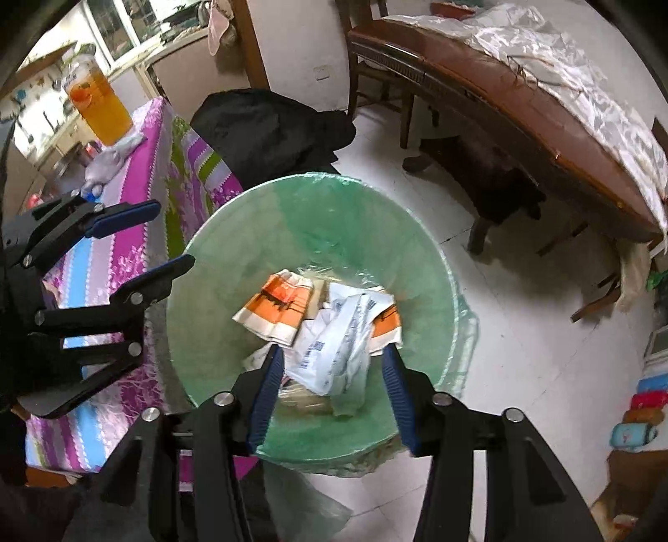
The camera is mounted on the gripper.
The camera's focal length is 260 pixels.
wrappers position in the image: x=334, y=333
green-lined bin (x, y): x=434, y=267
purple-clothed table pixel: x=175, y=167
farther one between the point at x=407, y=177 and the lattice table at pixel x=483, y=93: Not in view
